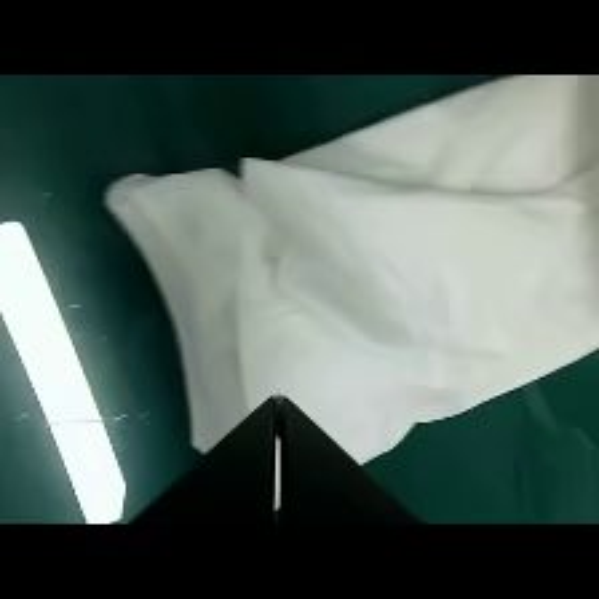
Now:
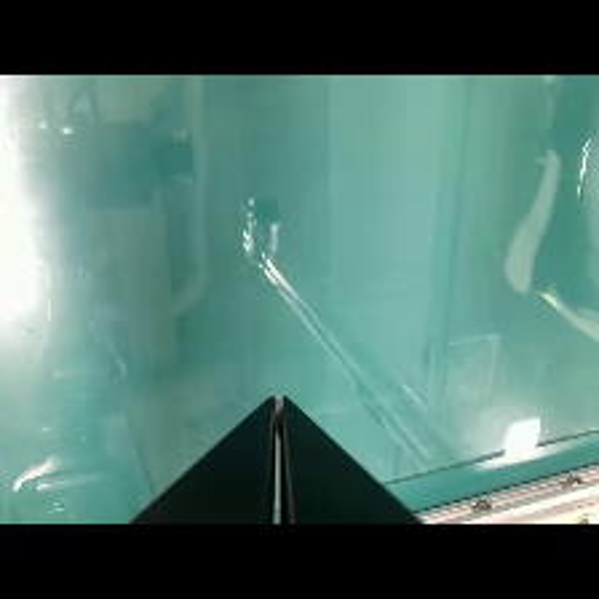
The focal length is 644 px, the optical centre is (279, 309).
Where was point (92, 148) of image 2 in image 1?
out of view
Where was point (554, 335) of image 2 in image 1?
out of view
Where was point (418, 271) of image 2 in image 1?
out of view
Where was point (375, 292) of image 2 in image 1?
out of view
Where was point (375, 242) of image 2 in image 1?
out of view
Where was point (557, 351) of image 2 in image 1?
out of view
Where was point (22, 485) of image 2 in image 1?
out of view
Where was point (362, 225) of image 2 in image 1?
out of view
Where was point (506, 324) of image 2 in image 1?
out of view
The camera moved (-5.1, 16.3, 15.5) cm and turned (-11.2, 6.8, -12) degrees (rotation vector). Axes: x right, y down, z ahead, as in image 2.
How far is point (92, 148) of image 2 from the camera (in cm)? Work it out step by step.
Match in image 1: out of view, so can't triangulate
Estimated depth ≈ 27.0 cm
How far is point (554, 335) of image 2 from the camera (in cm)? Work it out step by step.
Match in image 1: out of view, so can't triangulate
Estimated depth ≈ 38.5 cm
